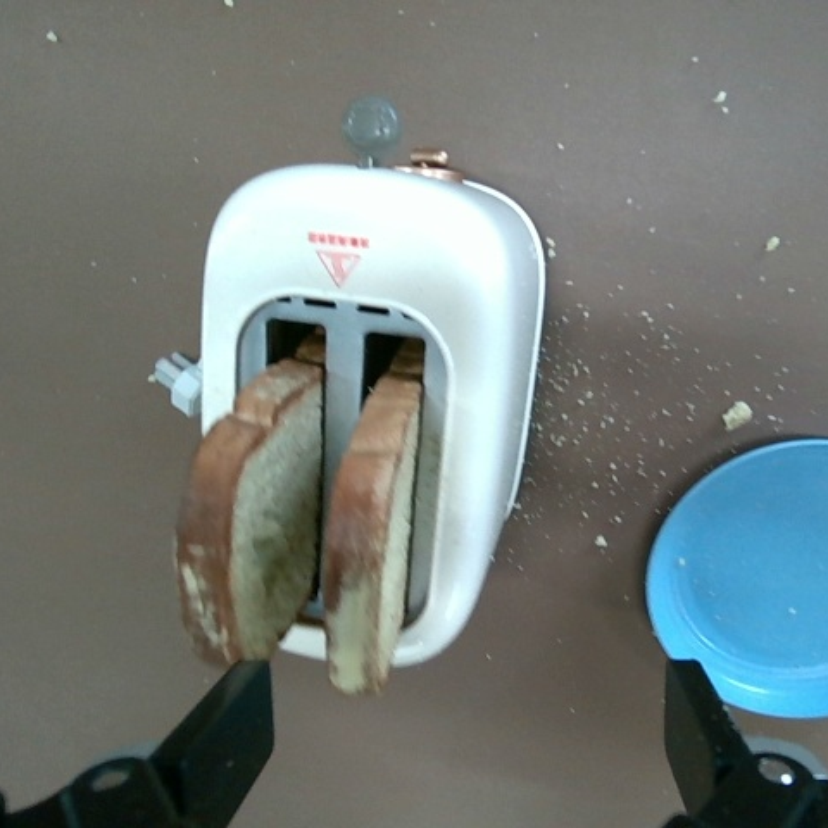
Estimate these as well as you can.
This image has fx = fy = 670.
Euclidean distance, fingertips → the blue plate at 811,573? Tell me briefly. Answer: Approximately 13.6 inches.
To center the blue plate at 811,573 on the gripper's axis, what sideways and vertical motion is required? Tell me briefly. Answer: You'd move 8.1 inches to the right and 2.4 inches down.
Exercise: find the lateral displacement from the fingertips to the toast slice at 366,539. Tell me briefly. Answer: I'd say 1.4 inches to the left.
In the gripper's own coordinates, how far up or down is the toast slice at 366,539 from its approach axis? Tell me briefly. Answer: It's 0.9 inches up.
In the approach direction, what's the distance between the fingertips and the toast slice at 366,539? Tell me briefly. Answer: 1.8 inches more.
